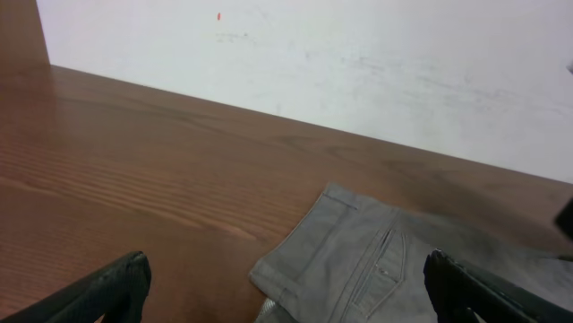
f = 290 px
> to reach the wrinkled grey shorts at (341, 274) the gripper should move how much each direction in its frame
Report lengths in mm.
I'd say 56 millimeters right, 166 millimeters down and 150 millimeters forward.
